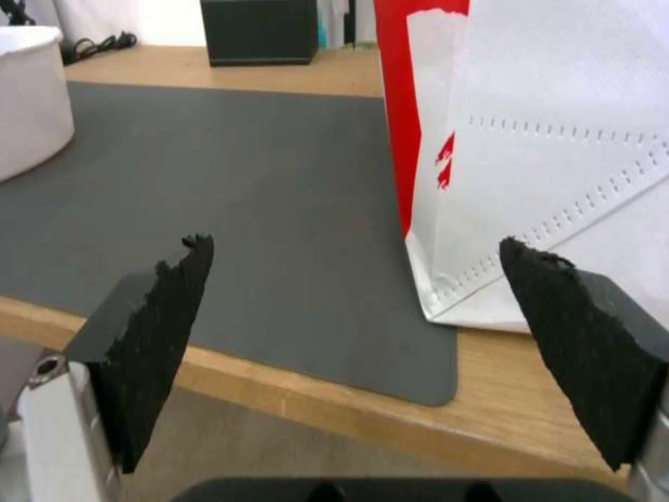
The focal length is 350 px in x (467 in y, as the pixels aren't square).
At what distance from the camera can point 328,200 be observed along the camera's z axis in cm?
33.8

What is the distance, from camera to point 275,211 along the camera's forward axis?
0.328 meters

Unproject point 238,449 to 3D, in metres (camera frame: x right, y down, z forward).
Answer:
(-0.275, 0.428, 1.011)

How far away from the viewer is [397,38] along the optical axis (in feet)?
0.655

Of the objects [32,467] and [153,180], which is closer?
[32,467]

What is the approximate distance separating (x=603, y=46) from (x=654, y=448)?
0.421 ft

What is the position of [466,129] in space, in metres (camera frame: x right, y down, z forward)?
(0.067, -0.046, 0.179)

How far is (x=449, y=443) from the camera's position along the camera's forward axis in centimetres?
19.1

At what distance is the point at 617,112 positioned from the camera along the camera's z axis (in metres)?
0.155

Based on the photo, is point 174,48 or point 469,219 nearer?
point 469,219

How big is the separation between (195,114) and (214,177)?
17.8 cm

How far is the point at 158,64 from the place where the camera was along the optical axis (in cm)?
73.7

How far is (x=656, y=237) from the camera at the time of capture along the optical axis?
0.171 meters

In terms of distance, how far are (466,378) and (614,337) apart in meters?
0.136

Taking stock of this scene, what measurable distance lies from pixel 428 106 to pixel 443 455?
143 millimetres

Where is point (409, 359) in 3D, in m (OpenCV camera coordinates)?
(0.046, 0.050, 0.215)

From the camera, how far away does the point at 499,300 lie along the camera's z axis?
21.0 cm

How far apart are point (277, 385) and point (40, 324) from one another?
0.189 m

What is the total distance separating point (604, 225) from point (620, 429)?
0.123m

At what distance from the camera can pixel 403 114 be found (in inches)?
8.31

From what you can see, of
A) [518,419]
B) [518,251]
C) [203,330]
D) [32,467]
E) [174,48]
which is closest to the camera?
[32,467]

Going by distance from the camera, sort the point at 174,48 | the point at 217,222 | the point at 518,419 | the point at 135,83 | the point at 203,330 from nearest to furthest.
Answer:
the point at 518,419, the point at 203,330, the point at 217,222, the point at 135,83, the point at 174,48

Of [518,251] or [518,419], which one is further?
[518,419]
